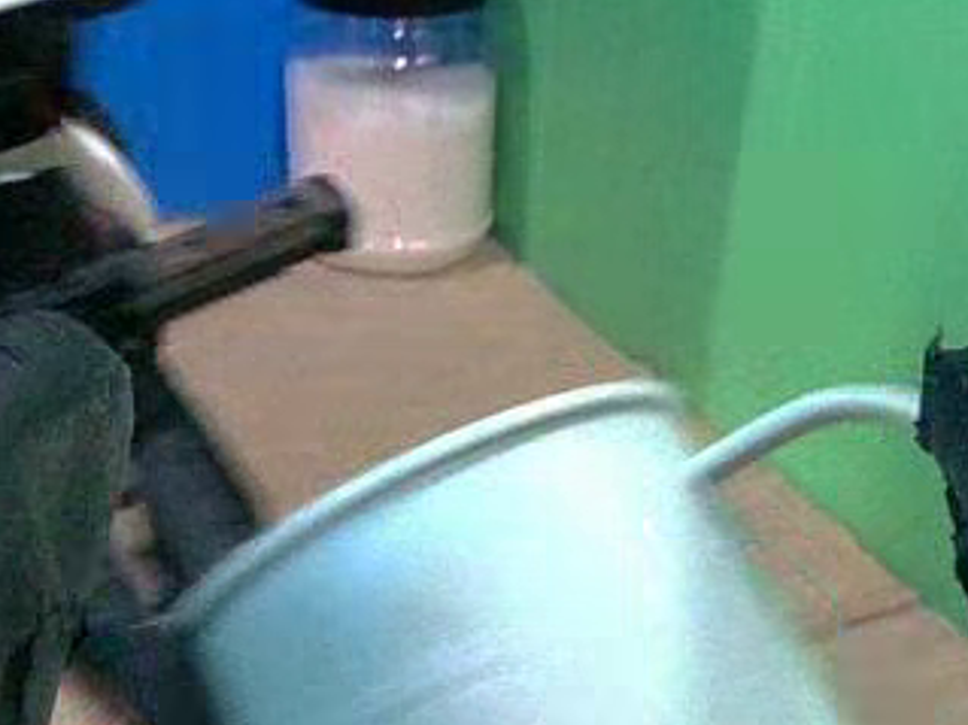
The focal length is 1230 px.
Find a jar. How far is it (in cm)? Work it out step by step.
Location: (392, 83)
Edges: (289, 103), (493, 103)
Span in the image = 493 - 289 = 204 px
Actual span ~ 10.4 cm
Depth = focal length * actual span / span in the image = 1230 * 10.4 / 204 = 62.7 cm
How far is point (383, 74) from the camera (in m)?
0.599
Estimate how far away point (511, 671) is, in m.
0.155
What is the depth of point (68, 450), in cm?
8.8
